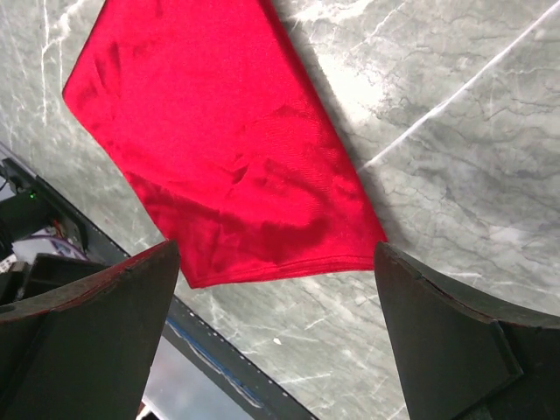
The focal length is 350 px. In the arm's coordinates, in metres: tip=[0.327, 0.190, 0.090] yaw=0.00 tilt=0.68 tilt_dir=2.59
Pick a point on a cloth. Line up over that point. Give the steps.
Cloth: at (195, 94)
Going straight down, the gripper lands at: (346, 189)
Gap right in the image ≈ -0.121 m
Gap up in the image ≈ 0.038 m
Image right, in the arm's axes = (cos(yaw), sin(yaw)) = (cos(0.00), sin(0.00)) = (1.000, 0.000)
Image up, in the arm's axes = (-sin(yaw), cos(yaw)) = (0.000, 1.000)
Move = gap right * image right + gap up * image up = -0.121 * (1.000, 0.000) + 0.038 * (0.000, 1.000) = (-0.121, 0.038) m
Target = tip + move = (0.327, 0.190) + (-0.121, 0.038) = (0.206, 0.228) m
Length of the move = sqrt((-0.121)^2 + 0.038^2) = 0.127 m
Lined up before the move (within 0.02 m)? 0.127 >= 0.02, so no
